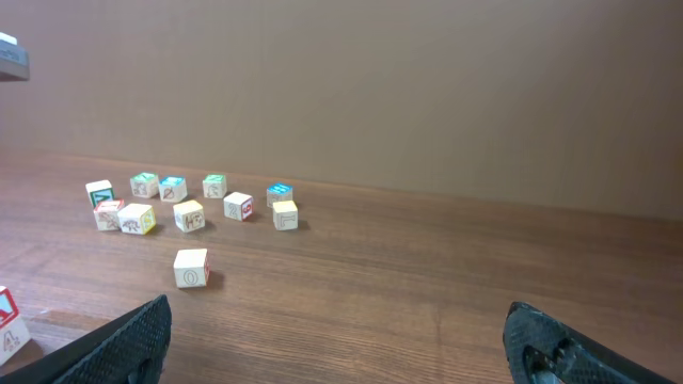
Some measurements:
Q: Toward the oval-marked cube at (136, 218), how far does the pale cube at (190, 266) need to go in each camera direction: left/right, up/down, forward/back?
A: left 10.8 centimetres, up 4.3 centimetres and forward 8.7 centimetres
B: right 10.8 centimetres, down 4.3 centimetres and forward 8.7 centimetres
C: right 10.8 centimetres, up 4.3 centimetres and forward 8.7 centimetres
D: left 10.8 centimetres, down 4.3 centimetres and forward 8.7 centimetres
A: A
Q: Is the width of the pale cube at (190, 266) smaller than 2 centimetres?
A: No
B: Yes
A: A
